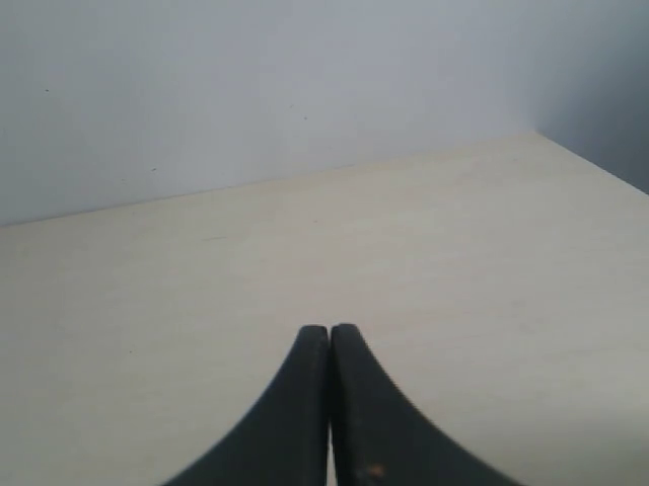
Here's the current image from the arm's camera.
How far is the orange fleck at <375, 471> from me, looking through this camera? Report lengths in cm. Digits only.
6.3
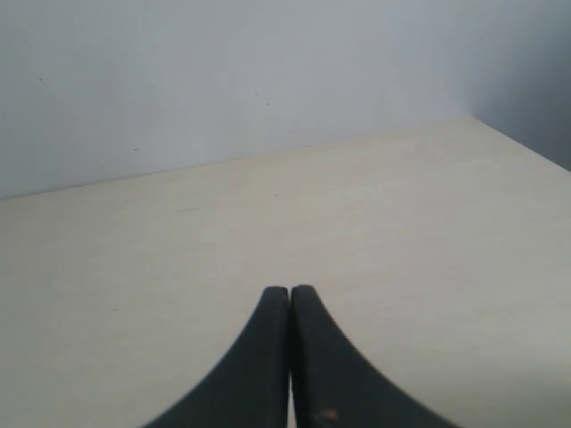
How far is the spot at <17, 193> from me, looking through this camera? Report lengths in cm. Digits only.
68.0
